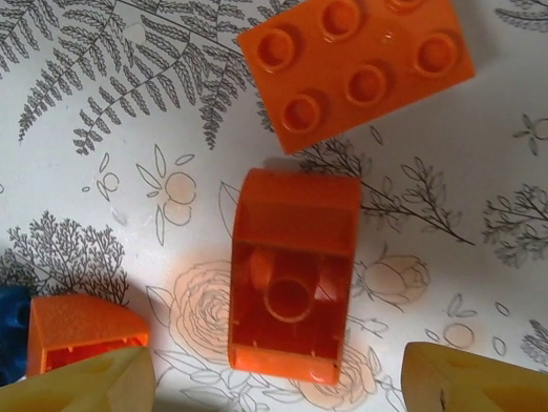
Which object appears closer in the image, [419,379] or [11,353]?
[419,379]

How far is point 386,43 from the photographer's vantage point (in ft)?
0.306

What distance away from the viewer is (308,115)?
9.9cm

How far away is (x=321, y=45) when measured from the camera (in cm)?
9.6

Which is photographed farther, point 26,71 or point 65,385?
point 26,71

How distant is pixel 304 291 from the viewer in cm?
10.8

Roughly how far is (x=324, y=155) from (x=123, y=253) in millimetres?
76

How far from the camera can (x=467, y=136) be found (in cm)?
11.3

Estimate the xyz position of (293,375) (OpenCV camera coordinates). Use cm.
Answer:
(0.6, 4.8, 11.7)

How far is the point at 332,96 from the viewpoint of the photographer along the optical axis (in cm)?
9.8

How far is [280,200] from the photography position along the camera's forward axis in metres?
0.107

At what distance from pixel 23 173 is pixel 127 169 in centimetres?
4.0

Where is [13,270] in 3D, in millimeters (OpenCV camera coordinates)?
(-96, 24, 150)

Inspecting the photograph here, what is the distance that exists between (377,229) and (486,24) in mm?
62

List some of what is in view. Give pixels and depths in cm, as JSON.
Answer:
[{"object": "overturned hollow orange plastic brick", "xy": [291, 275], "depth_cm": 10.8}]

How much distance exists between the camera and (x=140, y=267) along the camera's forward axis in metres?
0.140

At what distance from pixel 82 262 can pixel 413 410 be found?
4.52 inches

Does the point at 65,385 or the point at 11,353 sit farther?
the point at 11,353
